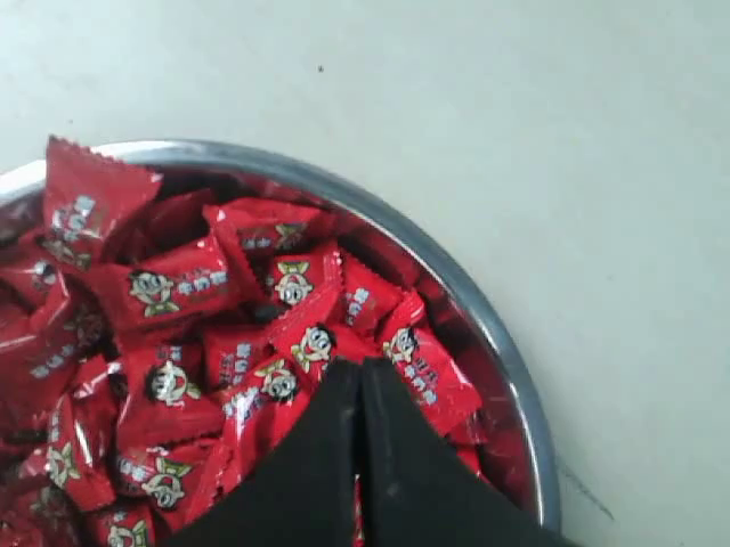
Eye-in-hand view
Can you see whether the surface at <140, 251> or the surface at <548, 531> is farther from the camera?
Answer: the surface at <140, 251>
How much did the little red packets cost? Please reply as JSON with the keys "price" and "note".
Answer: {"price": null, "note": "The photo doesn't show what they cost."}
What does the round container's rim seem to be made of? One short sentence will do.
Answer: It seems to be made of shiny metal, perhaps stainless steel.
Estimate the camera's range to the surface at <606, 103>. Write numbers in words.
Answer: two hundred nineteen millimetres
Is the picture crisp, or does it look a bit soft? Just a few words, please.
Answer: A bit soft and slightly blurry
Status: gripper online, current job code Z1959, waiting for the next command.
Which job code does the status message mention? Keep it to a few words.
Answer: Job code Z1959
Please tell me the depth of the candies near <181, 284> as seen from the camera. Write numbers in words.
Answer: one hundred sixty-four millimetres
